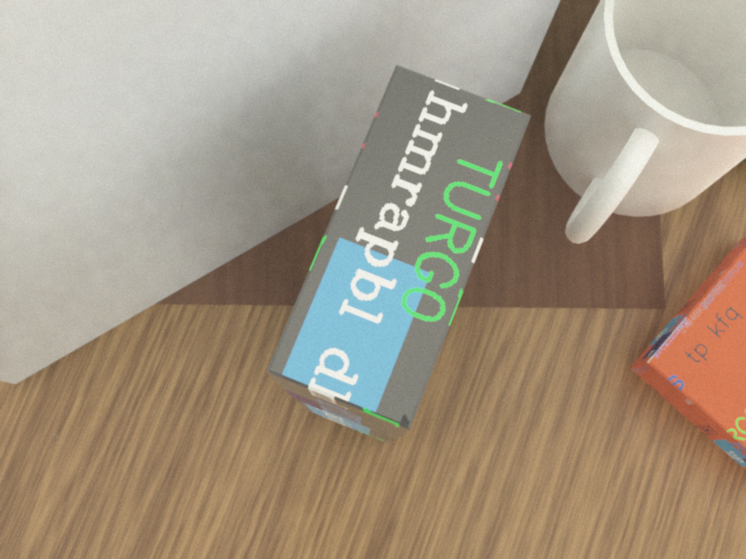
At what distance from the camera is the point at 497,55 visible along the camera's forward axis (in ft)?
1.18

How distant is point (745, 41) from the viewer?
0.38 m

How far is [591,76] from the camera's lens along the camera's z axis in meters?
0.34

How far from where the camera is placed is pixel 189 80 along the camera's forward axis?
0.24 metres

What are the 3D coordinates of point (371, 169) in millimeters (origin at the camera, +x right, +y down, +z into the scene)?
(0, -29, 242)

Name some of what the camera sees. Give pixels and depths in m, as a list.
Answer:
- mug (618, 112): 0.335 m

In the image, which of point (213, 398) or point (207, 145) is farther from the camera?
point (213, 398)

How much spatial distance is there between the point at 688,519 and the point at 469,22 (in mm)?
231

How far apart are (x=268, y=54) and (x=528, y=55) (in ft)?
0.54

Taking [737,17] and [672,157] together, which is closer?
[672,157]

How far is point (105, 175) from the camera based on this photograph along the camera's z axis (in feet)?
0.86

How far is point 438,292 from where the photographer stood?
236mm

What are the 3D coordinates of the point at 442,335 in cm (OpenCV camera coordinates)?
(1.8, 1.4, 23.3)

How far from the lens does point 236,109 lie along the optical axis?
270mm

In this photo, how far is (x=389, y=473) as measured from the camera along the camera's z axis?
0.39 m

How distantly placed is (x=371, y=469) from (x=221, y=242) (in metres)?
0.12

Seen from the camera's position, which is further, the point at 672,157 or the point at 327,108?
the point at 672,157

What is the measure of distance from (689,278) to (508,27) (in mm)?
151
